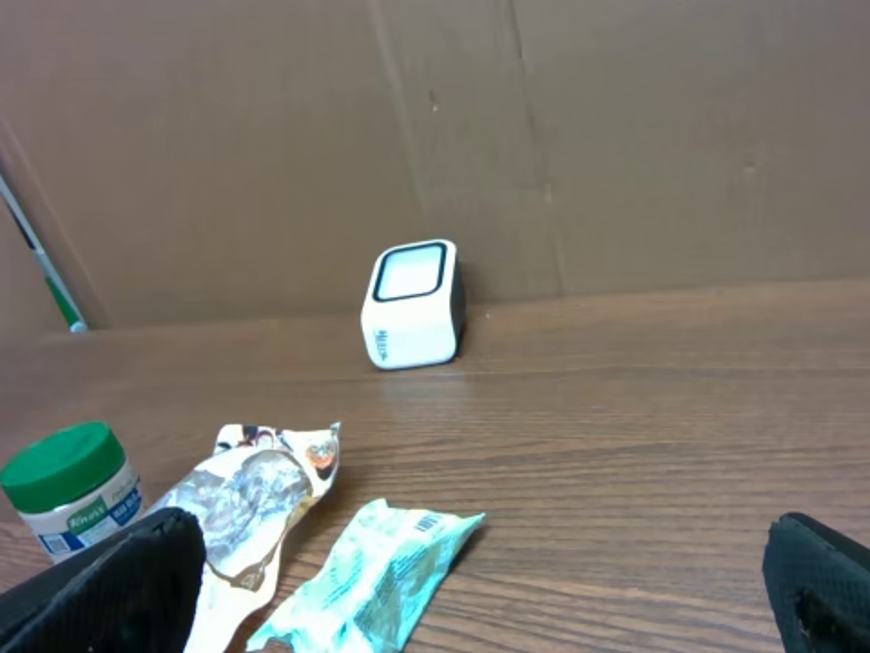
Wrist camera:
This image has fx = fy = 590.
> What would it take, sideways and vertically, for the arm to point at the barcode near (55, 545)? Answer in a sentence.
The in-plane displacement between the gripper axis and the barcode near (55, 545) amounts to 11.1 inches left and 8.5 inches down.
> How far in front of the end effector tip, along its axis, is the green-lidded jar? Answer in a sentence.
The approach-axis offset between the TCP and the green-lidded jar is 8.6 inches.
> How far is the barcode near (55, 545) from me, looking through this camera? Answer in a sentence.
The barcode near (55, 545) is at a depth of 14.9 inches.
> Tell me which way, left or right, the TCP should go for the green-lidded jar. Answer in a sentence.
To bring the tool in line with the green-lidded jar, nudge it left.
